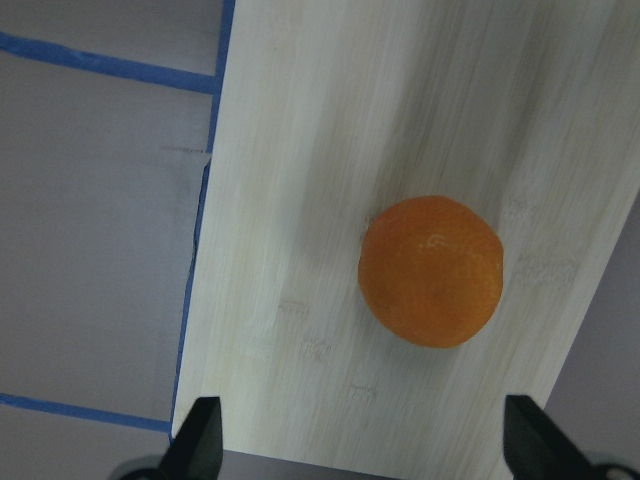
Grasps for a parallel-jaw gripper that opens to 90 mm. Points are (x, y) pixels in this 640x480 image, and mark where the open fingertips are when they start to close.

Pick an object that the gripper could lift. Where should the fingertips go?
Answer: [[349, 311], [512, 217]]

